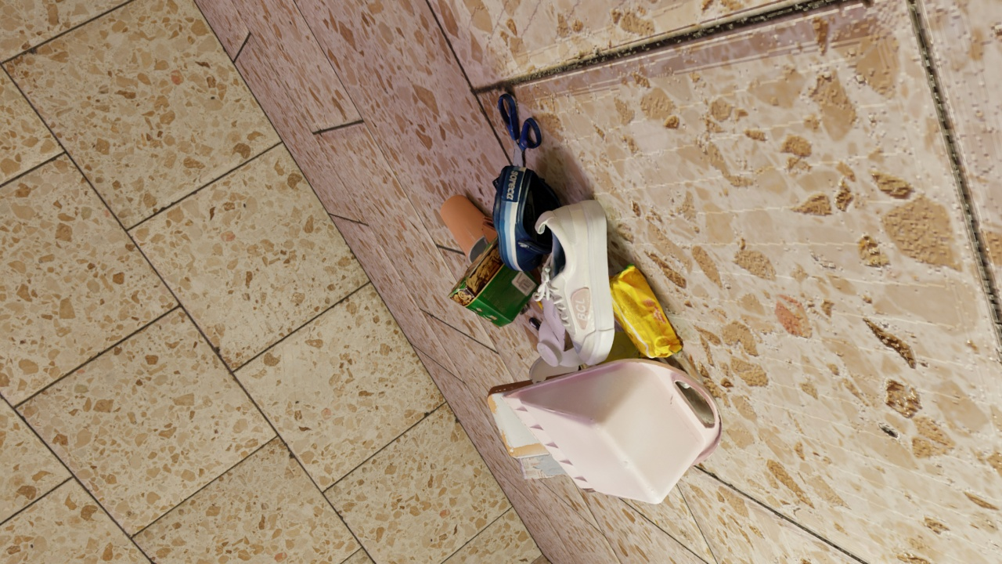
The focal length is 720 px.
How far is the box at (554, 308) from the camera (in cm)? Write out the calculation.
Edge pixels: (549, 255), (562, 351)
Physical size ≈ 14.7 cm
Apparent size = √((562 - 549)² + (351 - 255)²) = 97 px
Distance = focal length · physical size / apparent size = 720 · 14.7 / 97 = 109.1 cm
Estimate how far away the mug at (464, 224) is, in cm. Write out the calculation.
Edge pixels: (451, 196), (483, 251)
Physical size ≈ 11.4 cm
Apparent size = √((483 - 451)² + (251 - 196)²) = 64 px
Distance = focal length · physical size / apparent size = 720 · 11.4 / 64 = 128.2 cm
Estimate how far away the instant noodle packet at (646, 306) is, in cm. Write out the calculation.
Edge pixels: (617, 273), (665, 357)
Physical size ≈ 12.6 cm
Apparent size = √((665 - 617)² + (357 - 273)²) = 97 px
Distance = focal length · physical size / apparent size = 720 · 12.6 / 97 = 93.5 cm
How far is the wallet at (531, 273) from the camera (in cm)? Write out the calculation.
Edge pixels: (481, 219), (541, 275)
Physical size ≈ 13.4 cm
Apparent size = √((541 - 481)² + (275 - 219)²) = 82 px
Distance = focal length · physical size / apparent size = 720 · 13.4 / 82 = 117.7 cm
